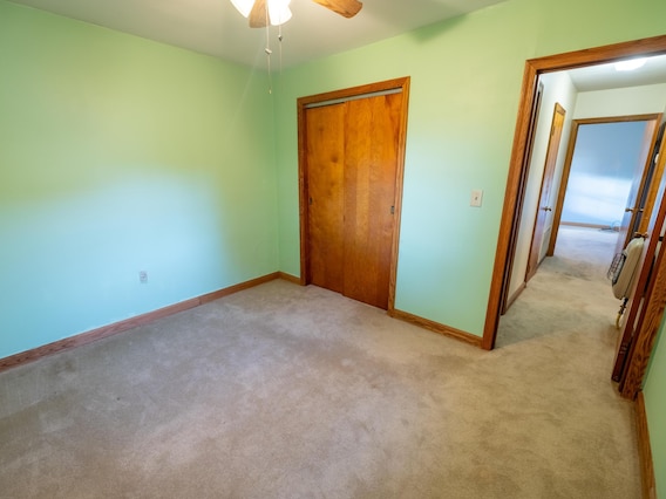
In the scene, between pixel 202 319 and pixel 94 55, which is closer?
pixel 94 55

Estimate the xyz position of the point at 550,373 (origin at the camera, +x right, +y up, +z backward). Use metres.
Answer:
(1.47, -0.84, -2.03)

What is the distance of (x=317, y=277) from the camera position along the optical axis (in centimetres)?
348

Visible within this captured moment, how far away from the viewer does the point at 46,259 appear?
2064 mm

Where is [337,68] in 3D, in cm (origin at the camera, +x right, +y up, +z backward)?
(3, 160, -263)

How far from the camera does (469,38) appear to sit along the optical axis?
1956 millimetres

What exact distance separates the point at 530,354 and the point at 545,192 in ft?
7.39

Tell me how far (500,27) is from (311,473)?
2678mm

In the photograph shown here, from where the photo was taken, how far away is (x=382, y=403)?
1745mm

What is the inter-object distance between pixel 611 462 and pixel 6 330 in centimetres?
357

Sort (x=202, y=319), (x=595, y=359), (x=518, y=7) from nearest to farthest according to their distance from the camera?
1. (x=518, y=7)
2. (x=595, y=359)
3. (x=202, y=319)

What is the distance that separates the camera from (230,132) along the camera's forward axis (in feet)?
9.59

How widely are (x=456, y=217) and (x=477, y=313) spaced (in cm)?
75

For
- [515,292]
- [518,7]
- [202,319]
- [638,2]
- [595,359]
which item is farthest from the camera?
[515,292]

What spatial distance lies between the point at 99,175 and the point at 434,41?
2616 millimetres

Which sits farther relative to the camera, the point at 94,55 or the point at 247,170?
the point at 247,170

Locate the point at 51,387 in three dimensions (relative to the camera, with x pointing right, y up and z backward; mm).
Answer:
(-1771, -865, -1836)

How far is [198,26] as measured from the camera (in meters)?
2.08

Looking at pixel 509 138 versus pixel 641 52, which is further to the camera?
pixel 509 138

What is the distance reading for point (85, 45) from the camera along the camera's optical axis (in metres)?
2.00

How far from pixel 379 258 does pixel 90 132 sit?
2483mm

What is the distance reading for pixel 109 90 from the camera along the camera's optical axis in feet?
7.06

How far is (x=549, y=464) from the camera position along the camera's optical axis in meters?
1.39
